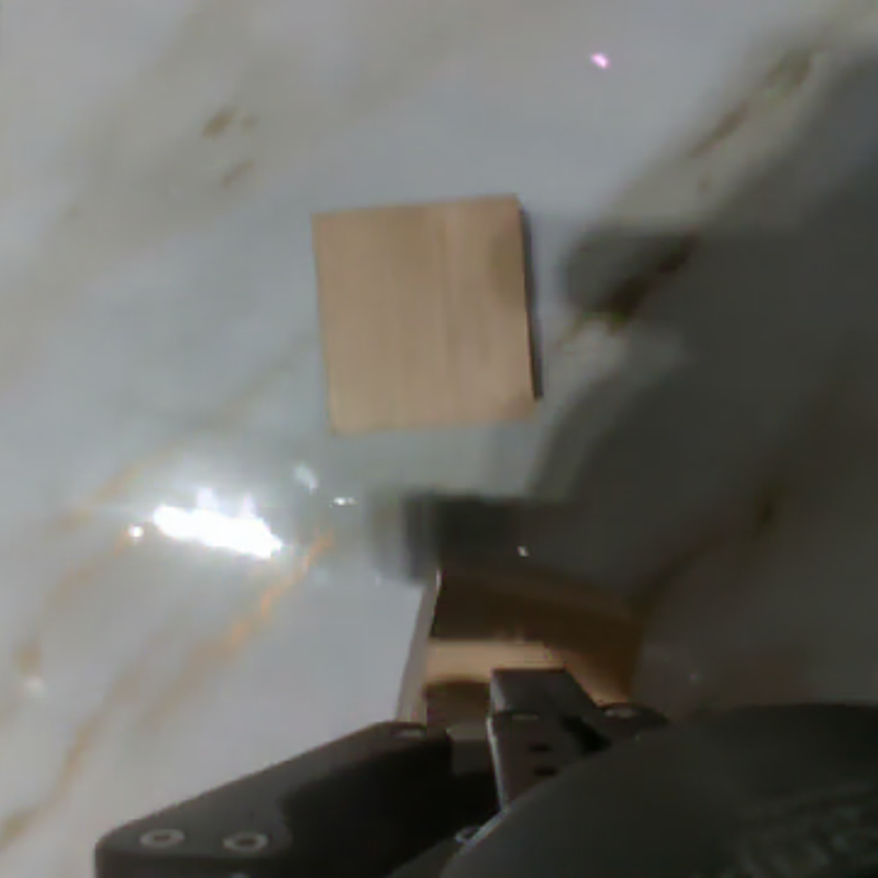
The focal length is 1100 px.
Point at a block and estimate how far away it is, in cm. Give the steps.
Pixel: (423, 293)
Edges: (416, 206), (434, 425)
Span in pixels = sqrt((434 - 416)^2 + (425 - 206)^2) = 220 px
Actual span: about 6.1 cm
Depth = focal length * actual span / span in pixels = 1100 * 6.1 / 220 = 30.5 cm
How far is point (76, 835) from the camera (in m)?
0.368
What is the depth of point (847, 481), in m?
0.362
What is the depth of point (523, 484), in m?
0.365
